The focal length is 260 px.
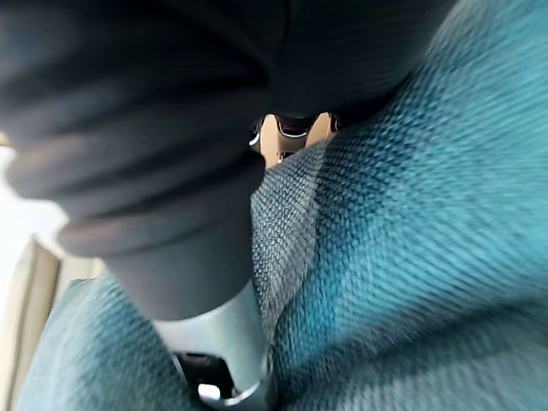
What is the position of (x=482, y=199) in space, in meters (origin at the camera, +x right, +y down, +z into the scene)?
(0.062, -0.005, 0.075)

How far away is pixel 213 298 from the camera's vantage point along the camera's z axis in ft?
0.217

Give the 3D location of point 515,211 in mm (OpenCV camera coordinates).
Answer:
(69, -1, 71)

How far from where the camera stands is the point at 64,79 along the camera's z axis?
38mm

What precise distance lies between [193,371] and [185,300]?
2.5 cm

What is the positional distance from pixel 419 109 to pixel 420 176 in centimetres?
2.2

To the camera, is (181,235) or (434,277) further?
(434,277)

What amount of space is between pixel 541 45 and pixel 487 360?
0.088 meters

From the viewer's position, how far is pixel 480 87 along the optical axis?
77 mm

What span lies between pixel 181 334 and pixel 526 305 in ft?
0.300

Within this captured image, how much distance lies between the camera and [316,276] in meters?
0.090

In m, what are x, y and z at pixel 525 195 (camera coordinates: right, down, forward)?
(0.071, -0.006, 0.071)

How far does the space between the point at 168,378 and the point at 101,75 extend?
0.078m

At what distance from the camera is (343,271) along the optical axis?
0.086 meters

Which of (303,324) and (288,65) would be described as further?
(303,324)

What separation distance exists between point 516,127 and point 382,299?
0.208 feet

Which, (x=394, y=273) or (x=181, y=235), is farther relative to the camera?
(x=394, y=273)

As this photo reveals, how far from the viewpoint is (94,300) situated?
82 millimetres

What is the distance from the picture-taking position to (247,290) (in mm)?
73

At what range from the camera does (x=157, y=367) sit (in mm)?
76

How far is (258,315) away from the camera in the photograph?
0.080 metres
